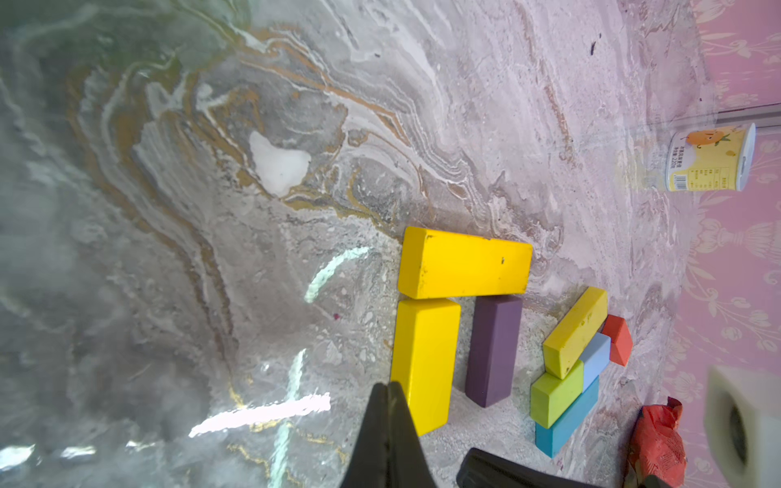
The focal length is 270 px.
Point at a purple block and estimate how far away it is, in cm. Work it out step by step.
Location: (497, 310)
Edges: (485, 406), (500, 295)
Size in the image = √((500 − 485)² + (406 − 295)²) = 112 px
Real size ≈ 6.2 cm
Distance from the camera = focal length × real size / size in the image = 270 × 6.2 / 112 = 14.9 cm
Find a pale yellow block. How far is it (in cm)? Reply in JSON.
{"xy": [576, 329], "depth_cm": 22.6}
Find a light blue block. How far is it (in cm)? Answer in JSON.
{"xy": [551, 439], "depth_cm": 22.5}
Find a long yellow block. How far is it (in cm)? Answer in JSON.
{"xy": [451, 265], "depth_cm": 13.1}
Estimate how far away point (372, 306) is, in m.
0.127
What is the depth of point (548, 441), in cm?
22.8
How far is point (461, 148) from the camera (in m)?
0.146
